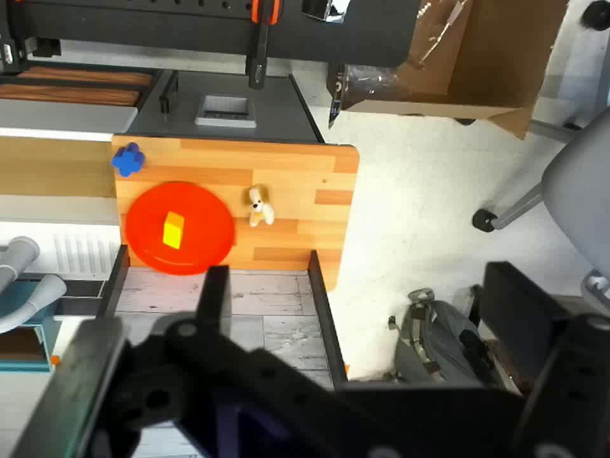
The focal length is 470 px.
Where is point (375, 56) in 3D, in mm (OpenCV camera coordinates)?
(100, -244, 667)

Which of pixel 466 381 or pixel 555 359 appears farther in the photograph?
pixel 466 381

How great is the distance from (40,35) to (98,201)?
31.4cm

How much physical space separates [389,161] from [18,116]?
100.9 centimetres

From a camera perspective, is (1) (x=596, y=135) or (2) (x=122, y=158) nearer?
(2) (x=122, y=158)

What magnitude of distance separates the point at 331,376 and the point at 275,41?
0.466m

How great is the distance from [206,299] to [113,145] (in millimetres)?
647

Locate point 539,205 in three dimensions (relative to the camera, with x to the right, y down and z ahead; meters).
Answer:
(0.767, -0.076, 1.578)

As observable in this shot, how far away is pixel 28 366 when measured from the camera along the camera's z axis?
2.396ft

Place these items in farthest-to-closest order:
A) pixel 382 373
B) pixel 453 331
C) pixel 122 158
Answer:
pixel 382 373, pixel 453 331, pixel 122 158

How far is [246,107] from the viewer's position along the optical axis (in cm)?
93.6

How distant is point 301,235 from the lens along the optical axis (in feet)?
2.678

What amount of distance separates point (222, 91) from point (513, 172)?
3.200 ft

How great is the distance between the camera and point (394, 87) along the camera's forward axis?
1.250 metres

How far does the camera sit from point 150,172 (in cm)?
72.3

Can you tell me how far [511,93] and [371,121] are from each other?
1.360ft

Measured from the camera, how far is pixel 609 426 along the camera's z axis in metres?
0.080

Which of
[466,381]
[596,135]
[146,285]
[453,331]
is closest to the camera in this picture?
[146,285]

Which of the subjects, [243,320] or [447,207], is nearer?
[243,320]

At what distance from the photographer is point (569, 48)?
1.346 m

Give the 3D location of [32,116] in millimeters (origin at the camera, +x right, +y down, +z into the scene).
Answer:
(-445, -183, 737)

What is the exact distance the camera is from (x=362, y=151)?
141.0 centimetres

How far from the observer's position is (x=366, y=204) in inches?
59.03
